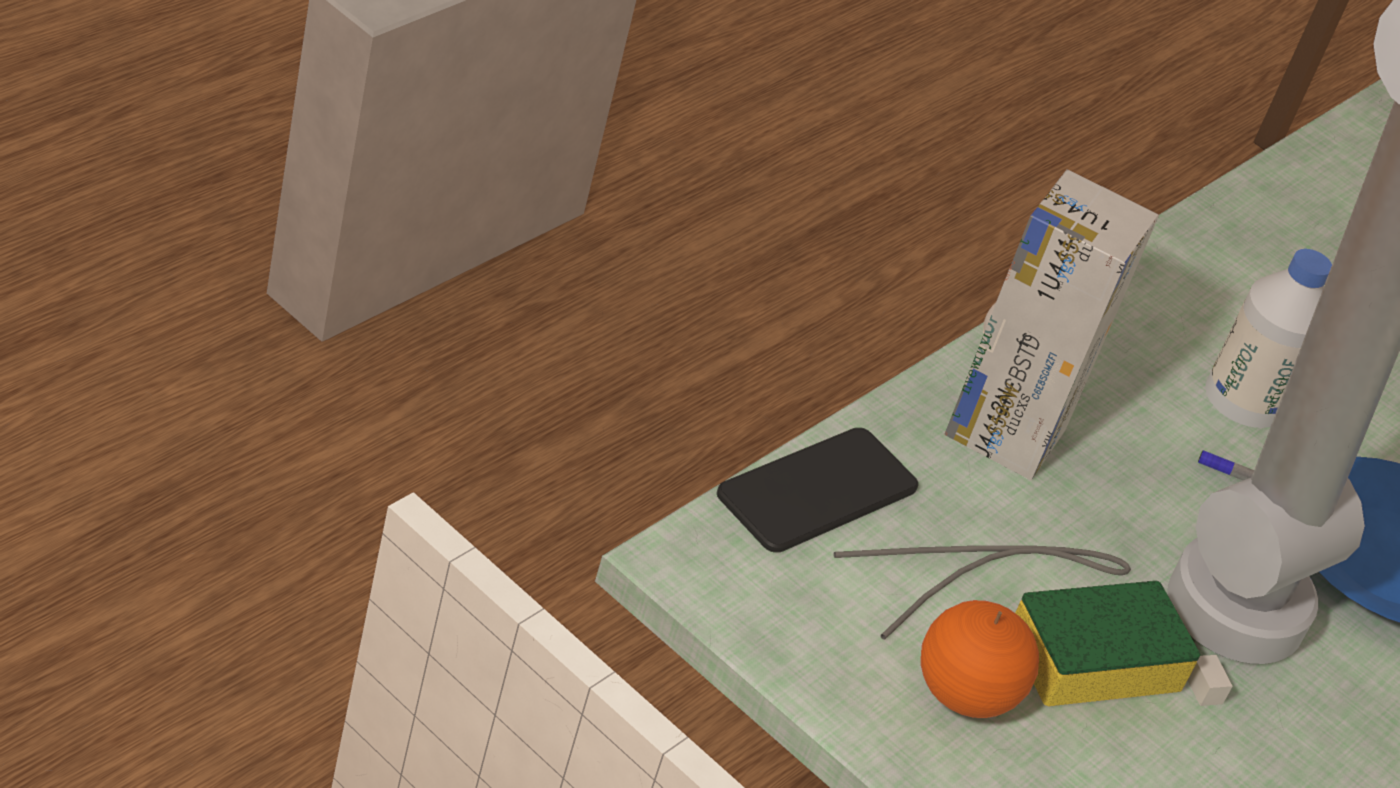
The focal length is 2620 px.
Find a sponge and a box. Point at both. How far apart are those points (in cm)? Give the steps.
Sponge: pixel (1107, 642), depth ≈ 177.1 cm
Box: pixel (1050, 322), depth ≈ 184.7 cm
Gap in the image plane ≈ 22.0 cm
Depth gap = 184.7 − 177.1 = 7.6 cm
Distance = √(gap in the image plane² + depth gap²) = √(22.0² + 7.6²) = 23.3 cm
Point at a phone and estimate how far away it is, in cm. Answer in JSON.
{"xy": [817, 489], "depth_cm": 186.4}
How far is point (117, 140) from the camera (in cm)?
338.0
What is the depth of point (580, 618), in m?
2.96
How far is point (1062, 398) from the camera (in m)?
1.88
